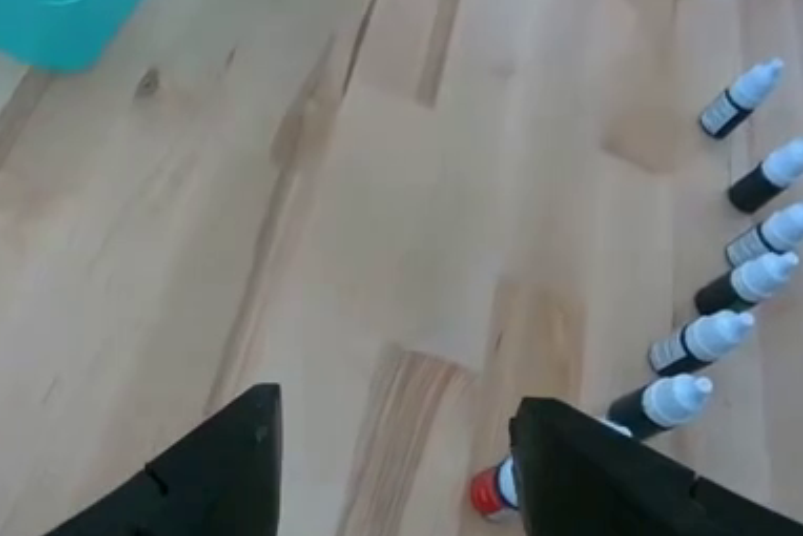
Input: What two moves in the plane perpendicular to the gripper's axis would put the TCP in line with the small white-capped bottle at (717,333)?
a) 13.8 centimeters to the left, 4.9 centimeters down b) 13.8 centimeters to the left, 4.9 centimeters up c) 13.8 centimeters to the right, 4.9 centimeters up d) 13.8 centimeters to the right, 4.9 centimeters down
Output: d)
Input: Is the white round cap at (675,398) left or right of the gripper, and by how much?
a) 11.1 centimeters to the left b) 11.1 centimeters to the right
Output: b)
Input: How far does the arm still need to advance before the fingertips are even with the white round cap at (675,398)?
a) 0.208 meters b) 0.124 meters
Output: b)
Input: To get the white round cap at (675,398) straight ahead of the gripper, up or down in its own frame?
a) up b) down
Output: b)
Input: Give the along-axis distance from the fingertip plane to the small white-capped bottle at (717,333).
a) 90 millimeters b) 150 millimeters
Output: b)
